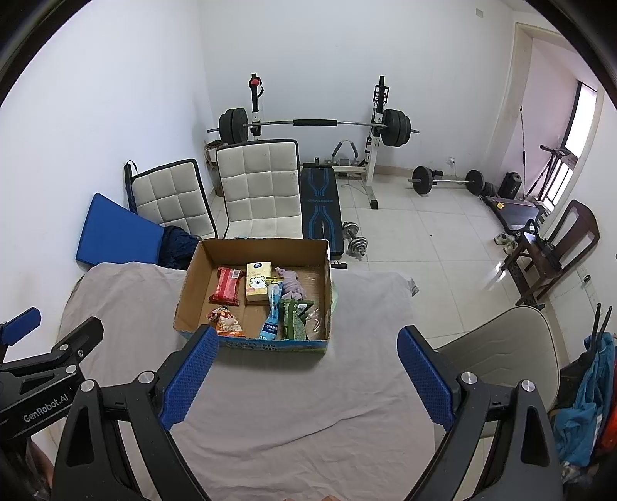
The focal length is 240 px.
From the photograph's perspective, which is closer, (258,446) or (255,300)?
(258,446)

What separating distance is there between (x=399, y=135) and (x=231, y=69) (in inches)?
57.28

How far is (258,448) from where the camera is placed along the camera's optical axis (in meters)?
0.361

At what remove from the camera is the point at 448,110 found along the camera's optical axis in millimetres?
1586

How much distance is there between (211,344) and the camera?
10.5 centimetres

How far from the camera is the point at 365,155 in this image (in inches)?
76.67

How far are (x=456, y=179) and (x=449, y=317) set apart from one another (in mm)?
1777

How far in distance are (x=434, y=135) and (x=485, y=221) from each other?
100.4 centimetres

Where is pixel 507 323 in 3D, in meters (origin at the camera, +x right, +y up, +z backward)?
(0.604, -0.187, -0.508)

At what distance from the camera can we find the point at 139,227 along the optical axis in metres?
0.871

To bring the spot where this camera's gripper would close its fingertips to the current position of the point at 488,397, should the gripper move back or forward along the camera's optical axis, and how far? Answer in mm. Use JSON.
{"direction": "back", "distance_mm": 74}

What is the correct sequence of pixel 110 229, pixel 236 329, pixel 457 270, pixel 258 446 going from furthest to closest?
pixel 457 270 > pixel 110 229 > pixel 236 329 > pixel 258 446

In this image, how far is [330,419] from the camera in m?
0.407

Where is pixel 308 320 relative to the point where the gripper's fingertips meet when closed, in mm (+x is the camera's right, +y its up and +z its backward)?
(1, -103, -418)

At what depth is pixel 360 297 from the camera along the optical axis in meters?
0.592

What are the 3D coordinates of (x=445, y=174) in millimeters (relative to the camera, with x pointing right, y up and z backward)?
(1521, 956, -2172)

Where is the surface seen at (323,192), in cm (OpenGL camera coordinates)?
(11.9, 51.2, -172.1)

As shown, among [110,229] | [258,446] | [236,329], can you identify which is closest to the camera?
[258,446]

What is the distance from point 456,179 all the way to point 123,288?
9.772 ft

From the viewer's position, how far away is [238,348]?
0.496 meters

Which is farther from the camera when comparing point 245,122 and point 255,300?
point 245,122

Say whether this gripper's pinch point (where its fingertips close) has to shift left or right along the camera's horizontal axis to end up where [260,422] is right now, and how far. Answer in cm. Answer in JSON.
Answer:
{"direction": "left", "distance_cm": 9.8}

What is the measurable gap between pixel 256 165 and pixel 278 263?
618 mm

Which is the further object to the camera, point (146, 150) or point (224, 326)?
point (146, 150)

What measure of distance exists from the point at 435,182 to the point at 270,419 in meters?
2.533

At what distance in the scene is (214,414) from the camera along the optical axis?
0.401m

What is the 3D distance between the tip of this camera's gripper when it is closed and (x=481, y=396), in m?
0.095
